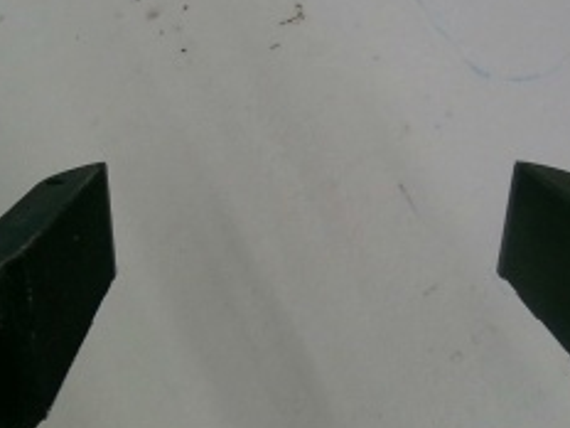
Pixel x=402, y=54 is 0.0 cm above the work surface.
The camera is 22.0 cm above the work surface.
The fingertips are 11.1 cm off the work surface.
